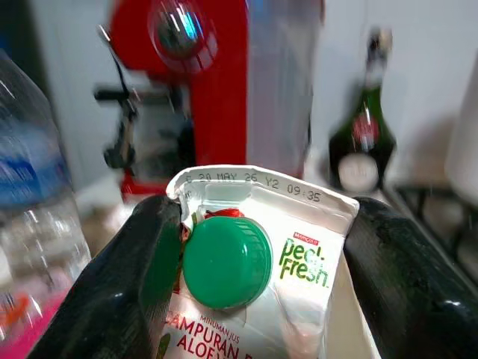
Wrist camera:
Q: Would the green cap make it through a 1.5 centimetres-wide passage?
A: No
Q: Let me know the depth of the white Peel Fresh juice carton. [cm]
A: 9.0 centimetres
